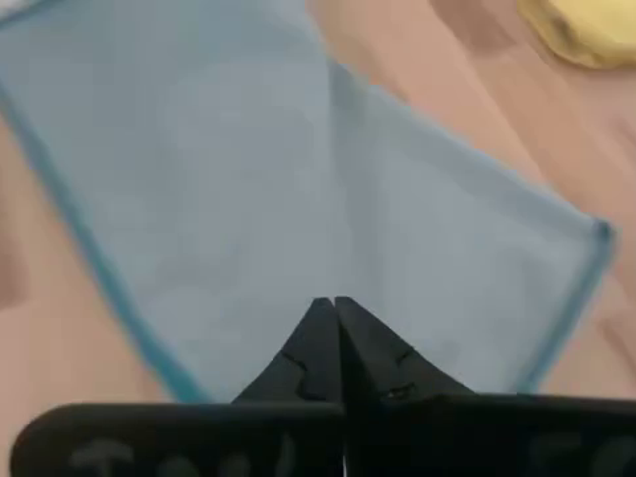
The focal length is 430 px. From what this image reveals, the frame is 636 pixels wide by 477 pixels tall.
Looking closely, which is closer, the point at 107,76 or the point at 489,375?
the point at 489,375

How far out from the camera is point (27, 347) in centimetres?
18.8

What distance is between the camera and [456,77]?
0.244m

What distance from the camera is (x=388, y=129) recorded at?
0.232 meters

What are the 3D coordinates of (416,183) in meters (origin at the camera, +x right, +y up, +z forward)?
(0.050, 0.028, 0.223)

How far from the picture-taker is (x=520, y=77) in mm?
245

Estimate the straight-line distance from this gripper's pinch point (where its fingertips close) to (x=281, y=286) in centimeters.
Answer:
9.6

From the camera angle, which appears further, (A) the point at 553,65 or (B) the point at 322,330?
(A) the point at 553,65

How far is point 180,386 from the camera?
0.614 feet

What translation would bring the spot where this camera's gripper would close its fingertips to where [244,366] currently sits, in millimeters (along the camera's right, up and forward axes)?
(-35, -38, 82)

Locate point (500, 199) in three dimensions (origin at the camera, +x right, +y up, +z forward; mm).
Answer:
(91, 20, 223)

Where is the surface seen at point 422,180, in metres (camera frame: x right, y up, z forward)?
(0.052, 0.029, 0.224)

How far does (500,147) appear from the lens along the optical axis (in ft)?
0.761

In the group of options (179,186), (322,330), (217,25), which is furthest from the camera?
(217,25)

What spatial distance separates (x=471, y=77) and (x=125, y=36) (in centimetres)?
19.9

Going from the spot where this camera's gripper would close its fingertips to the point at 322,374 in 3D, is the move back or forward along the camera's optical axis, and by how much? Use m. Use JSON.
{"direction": "back", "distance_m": 0.042}

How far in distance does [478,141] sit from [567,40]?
0.281ft

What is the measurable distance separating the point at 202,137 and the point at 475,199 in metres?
0.144

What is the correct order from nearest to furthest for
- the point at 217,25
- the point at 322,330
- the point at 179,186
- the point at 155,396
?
1. the point at 322,330
2. the point at 155,396
3. the point at 179,186
4. the point at 217,25

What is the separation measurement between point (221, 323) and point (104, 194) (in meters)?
0.092

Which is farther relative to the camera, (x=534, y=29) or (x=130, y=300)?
(x=534, y=29)

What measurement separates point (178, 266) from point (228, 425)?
0.589ft

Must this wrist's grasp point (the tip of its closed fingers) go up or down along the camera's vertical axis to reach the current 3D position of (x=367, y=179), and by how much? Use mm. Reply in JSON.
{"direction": "up", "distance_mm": 49}

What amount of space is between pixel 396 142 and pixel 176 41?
13.8cm

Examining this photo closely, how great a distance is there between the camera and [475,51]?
0.250 m

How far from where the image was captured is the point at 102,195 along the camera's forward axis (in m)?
0.213

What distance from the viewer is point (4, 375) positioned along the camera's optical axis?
18.4 cm
